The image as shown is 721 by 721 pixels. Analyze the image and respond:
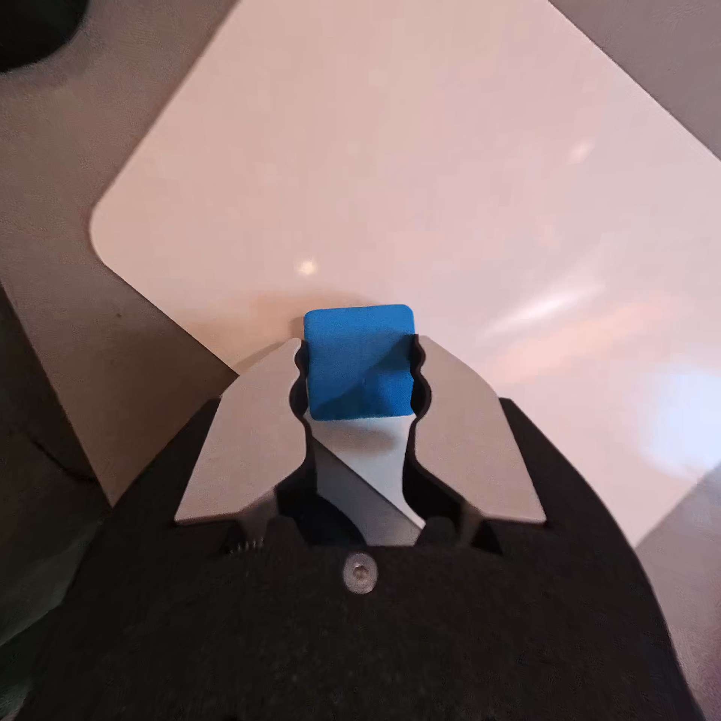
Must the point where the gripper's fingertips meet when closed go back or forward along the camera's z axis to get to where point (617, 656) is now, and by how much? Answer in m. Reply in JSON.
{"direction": "back", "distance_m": 0.101}

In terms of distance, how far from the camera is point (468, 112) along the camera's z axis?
0.479ft

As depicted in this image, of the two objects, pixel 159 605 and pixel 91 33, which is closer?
pixel 159 605

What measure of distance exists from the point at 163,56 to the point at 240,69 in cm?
3.9

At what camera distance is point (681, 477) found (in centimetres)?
15.6

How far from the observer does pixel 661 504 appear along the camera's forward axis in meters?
0.158

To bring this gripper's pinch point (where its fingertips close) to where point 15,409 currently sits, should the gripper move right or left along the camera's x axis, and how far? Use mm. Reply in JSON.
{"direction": "left", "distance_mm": 164}

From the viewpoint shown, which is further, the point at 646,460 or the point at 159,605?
the point at 646,460

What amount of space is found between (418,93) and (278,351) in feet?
0.466

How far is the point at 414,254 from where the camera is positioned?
5.98 inches

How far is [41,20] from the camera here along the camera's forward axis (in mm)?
140

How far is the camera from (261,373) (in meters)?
0.104

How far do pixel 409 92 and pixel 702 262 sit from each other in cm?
16.6

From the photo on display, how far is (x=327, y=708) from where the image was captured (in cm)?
3.7

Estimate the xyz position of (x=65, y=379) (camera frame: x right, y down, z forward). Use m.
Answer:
(-0.158, 0.010, 0.162)

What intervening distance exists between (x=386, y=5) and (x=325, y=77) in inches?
1.69

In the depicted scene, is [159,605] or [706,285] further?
[706,285]

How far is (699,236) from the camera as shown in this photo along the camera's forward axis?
147mm

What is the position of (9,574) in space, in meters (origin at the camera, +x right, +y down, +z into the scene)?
(-0.151, 0.092, 0.130)

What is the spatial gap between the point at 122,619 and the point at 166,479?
0.026 meters

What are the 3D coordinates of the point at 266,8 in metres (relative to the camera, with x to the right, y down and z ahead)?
(-0.045, -0.168, 0.145)

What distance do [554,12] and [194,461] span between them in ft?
0.783

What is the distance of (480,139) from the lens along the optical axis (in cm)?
14.7

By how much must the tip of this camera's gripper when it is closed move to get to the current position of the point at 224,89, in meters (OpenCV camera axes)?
(-0.066, -0.124, 0.004)

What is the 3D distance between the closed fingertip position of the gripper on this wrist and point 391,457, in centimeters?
6.4
